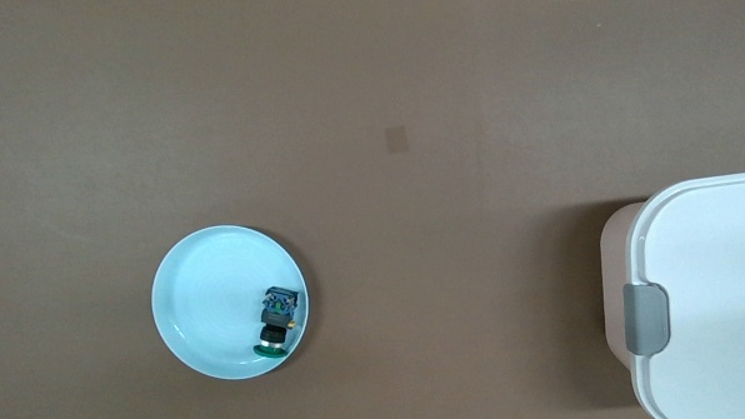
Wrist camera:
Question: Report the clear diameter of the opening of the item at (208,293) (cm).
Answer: Roughly 17.4 centimeters

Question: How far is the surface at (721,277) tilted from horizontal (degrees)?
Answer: Roughly 0 deg

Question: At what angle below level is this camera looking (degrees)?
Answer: Roughly 86 deg

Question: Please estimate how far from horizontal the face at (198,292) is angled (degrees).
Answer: Roughly 0 deg

